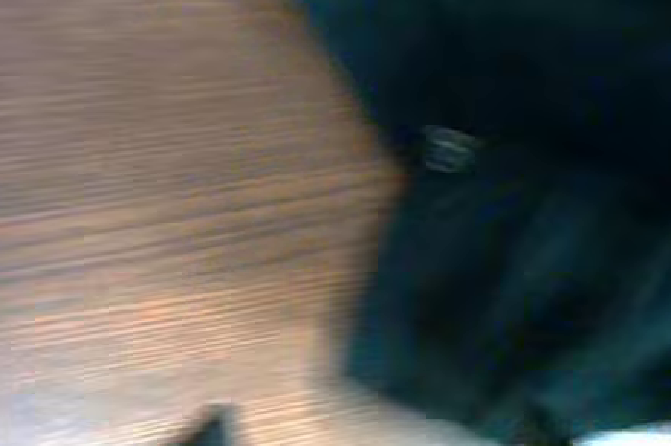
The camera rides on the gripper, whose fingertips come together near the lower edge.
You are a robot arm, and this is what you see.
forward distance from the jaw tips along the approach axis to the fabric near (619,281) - 11.1 cm
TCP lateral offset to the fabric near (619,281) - 10.2 cm right
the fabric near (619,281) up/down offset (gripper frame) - 2.9 cm down
